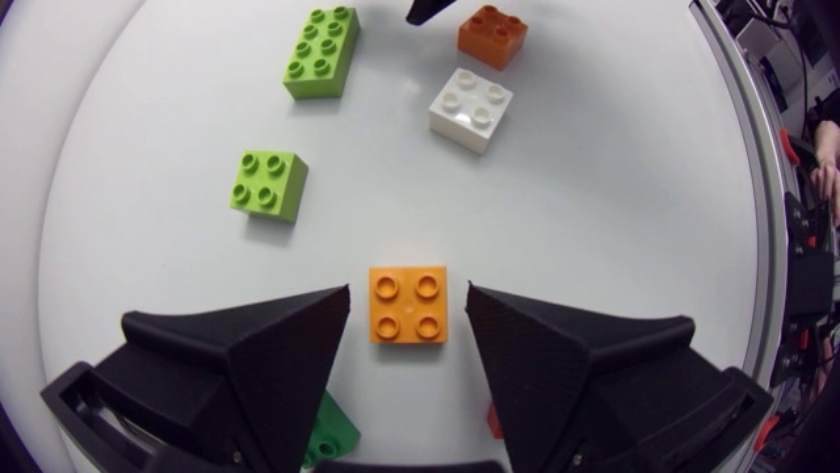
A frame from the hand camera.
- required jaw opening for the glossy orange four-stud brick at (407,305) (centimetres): 3.1
